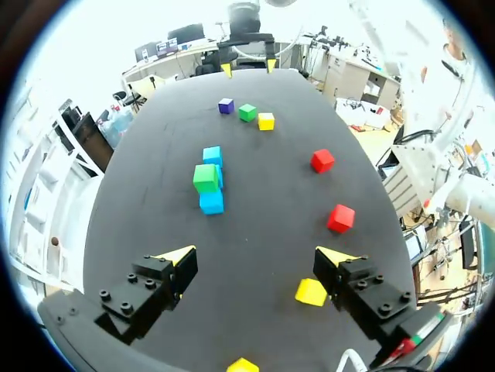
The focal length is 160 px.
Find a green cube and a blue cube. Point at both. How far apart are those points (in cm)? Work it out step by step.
Green cube: pixel (205, 180), depth ≈ 21.2 cm
Blue cube: pixel (210, 201), depth ≈ 22.9 cm
Gap in the image plane ≈ 2.9 cm
Depth gap = 22.9 − 21.2 = 1.7 cm
Straight-line distance = √(gap in the image plane² + depth gap²) = √(2.9² + 1.7²) = 3.4 cm
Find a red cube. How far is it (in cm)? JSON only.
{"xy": [341, 221], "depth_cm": 21.0}
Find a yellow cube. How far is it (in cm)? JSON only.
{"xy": [265, 118], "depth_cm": 33.4}
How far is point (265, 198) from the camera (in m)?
0.265
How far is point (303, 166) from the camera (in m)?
0.301
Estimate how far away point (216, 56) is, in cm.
169.1
